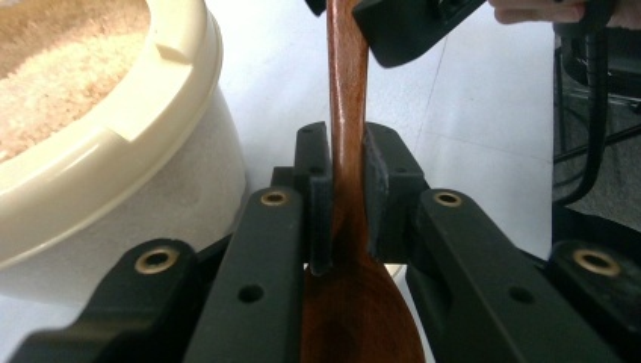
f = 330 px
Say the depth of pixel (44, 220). 4.3 inches
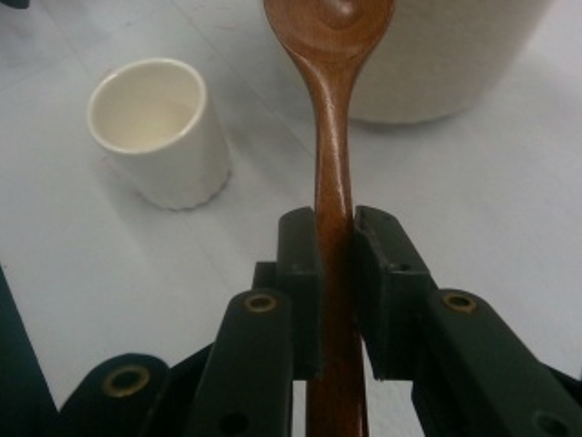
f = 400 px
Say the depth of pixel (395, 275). 2.9 inches
